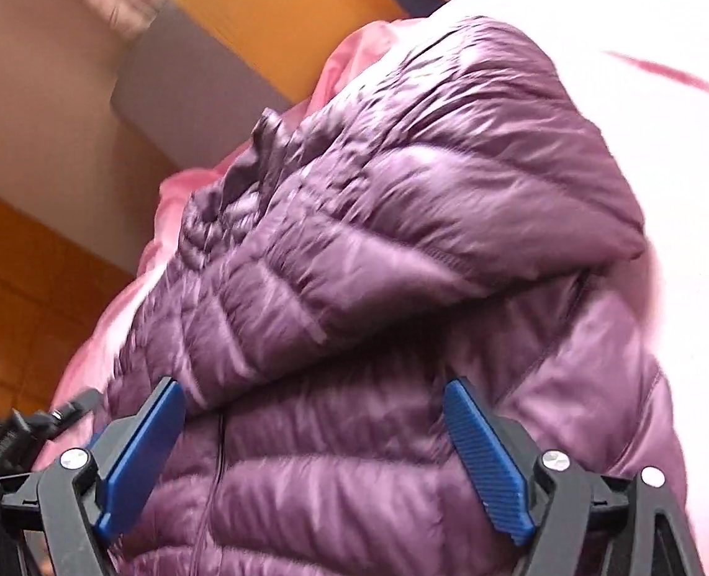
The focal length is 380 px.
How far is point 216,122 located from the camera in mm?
914

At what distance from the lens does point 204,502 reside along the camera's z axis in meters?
0.16

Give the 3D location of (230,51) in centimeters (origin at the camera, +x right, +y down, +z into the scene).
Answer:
(-29.8, -60.3, 80.2)

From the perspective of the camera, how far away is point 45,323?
1166 mm

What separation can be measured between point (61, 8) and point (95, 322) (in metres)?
1.31

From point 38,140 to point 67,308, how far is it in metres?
0.74

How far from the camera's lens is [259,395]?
7.10 inches

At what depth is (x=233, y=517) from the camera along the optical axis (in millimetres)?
138

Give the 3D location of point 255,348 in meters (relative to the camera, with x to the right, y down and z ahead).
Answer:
(-0.046, 0.028, 0.172)

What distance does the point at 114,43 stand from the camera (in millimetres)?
910

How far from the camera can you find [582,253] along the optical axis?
0.344ft

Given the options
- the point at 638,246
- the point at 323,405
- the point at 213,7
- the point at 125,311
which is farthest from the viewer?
the point at 213,7

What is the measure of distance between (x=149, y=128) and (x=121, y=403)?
37.79 inches

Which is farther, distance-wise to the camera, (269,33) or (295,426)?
(269,33)

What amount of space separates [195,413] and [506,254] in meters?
0.18

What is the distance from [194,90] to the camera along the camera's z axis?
2.820 feet

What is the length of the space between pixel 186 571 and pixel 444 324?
6.66 inches

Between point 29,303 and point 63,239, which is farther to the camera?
point 63,239

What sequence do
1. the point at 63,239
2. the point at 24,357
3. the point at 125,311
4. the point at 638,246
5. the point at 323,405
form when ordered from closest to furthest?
the point at 638,246 → the point at 323,405 → the point at 125,311 → the point at 24,357 → the point at 63,239

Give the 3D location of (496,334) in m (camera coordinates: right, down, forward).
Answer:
(0.047, 0.015, 0.119)

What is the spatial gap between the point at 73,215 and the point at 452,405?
5.990 ft

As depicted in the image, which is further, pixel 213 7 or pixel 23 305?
pixel 23 305

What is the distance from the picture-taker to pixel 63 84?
0.95 meters
